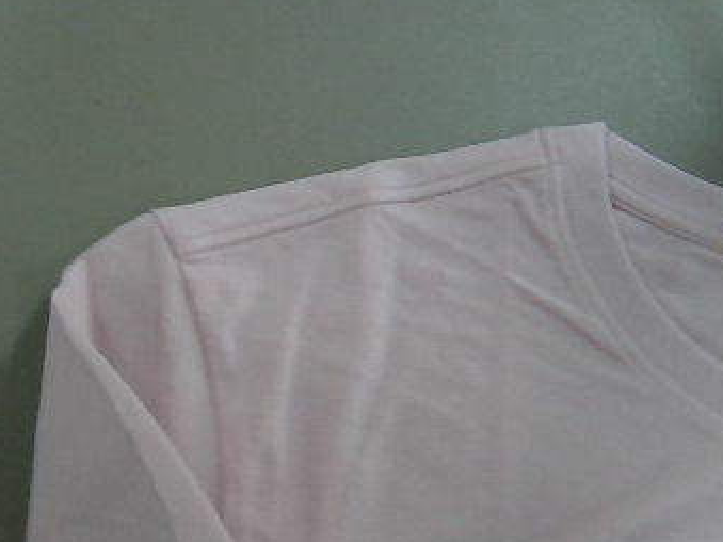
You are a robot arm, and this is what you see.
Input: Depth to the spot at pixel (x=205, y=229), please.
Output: 29.2 cm
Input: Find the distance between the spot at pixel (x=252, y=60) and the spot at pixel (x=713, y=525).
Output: 19.9 cm
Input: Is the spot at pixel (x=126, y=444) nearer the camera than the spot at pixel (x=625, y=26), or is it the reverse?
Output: the spot at pixel (x=126, y=444)
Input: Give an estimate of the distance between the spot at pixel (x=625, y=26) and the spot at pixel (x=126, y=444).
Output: 23.6 cm
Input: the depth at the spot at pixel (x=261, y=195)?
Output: 30.3 cm
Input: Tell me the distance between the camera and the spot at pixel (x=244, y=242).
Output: 29.5 cm
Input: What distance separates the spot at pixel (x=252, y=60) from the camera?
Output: 32.3 cm
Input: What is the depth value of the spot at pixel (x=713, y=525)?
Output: 29.5 cm
